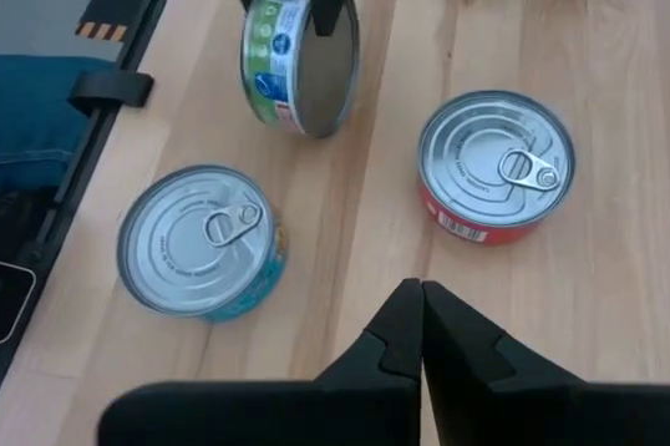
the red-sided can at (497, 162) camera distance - 223 mm
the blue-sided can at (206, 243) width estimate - 87 mm
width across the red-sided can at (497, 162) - 85 mm
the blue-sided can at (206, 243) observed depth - 215 mm
